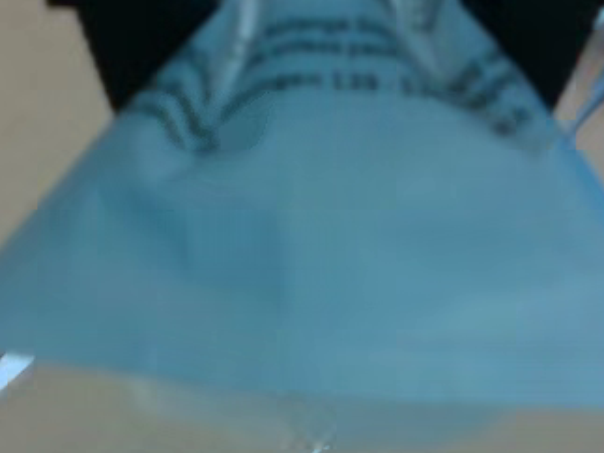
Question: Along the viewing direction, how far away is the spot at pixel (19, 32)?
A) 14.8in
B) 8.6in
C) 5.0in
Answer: A) 14.8in

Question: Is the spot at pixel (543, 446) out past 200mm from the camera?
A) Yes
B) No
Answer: A) Yes

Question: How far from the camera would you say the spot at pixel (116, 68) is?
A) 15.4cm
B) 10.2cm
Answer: B) 10.2cm

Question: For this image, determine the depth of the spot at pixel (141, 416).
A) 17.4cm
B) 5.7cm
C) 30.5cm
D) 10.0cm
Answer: C) 30.5cm

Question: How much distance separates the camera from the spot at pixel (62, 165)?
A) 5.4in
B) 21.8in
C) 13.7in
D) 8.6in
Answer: C) 13.7in

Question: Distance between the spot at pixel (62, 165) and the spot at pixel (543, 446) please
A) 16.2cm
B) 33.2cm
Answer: A) 16.2cm

